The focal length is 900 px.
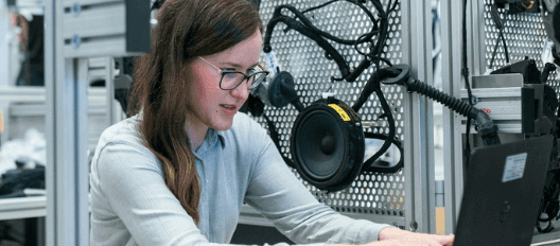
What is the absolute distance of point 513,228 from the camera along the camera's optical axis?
116 cm

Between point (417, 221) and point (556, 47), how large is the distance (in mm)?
396

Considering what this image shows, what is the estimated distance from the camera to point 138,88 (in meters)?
1.42

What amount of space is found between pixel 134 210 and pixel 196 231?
92mm

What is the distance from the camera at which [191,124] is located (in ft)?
4.62

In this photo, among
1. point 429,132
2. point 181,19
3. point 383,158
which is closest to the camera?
point 181,19

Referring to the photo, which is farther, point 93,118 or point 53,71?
point 93,118

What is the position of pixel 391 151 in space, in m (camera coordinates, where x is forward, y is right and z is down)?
(2.37, 0.28, 0.07)

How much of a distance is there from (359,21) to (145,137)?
0.53 meters

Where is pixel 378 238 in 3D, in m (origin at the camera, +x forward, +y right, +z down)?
(1.36, 0.14, 0.17)

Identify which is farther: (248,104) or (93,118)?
(93,118)

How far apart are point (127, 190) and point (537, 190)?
1.73 feet

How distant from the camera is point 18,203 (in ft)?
7.83

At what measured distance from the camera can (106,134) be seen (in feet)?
4.36

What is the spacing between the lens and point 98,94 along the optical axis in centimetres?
346

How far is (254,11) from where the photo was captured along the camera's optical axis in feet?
4.52

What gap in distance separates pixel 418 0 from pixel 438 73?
3.87ft

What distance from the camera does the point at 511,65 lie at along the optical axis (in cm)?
152

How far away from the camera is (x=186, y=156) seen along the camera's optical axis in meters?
1.33

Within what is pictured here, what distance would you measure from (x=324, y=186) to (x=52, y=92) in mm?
899

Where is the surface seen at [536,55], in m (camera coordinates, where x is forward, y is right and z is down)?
(1.77, 0.48, -0.13)

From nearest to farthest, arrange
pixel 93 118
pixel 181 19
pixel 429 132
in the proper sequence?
pixel 181 19 → pixel 429 132 → pixel 93 118

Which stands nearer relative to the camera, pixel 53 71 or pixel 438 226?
pixel 53 71
